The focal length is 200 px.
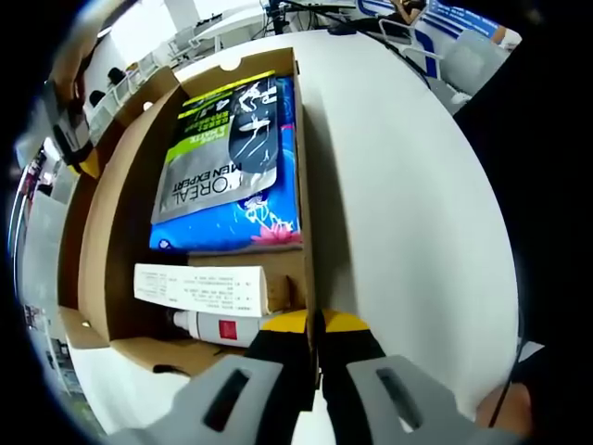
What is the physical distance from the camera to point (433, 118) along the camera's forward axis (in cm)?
21.4

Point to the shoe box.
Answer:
(302,188)

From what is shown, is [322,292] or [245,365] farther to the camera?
[322,292]

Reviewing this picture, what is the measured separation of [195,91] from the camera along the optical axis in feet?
0.572

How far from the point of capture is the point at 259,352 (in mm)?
65

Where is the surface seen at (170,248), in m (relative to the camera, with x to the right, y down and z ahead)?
(-0.112, 0.019, 0.126)

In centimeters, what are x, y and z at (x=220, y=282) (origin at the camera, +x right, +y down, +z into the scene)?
(-4.9, 3.2, 9.6)

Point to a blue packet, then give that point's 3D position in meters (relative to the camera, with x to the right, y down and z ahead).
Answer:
[259, 209], at (-0.030, -0.010, 0.116)

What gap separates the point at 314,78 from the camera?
262 millimetres

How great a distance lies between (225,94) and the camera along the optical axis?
0.528 ft

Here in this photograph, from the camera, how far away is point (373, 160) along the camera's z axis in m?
0.193

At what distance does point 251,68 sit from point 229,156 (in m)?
0.138

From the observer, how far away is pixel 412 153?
0.193 meters

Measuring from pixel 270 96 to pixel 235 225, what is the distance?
0.122 metres

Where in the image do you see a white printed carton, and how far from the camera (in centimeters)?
[199,289], 9.5 centimeters

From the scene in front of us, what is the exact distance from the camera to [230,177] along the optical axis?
12.2 centimetres

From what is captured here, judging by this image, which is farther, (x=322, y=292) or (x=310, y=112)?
(x=310, y=112)

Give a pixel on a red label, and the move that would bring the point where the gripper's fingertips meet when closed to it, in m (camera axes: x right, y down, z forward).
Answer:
(229, 330), offset (-0.057, 0.027, -0.005)

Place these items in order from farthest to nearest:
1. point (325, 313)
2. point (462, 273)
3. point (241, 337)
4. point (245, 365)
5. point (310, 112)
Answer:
1. point (310, 112)
2. point (462, 273)
3. point (241, 337)
4. point (325, 313)
5. point (245, 365)

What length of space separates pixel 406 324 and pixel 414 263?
0.180ft

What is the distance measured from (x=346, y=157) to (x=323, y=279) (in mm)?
127
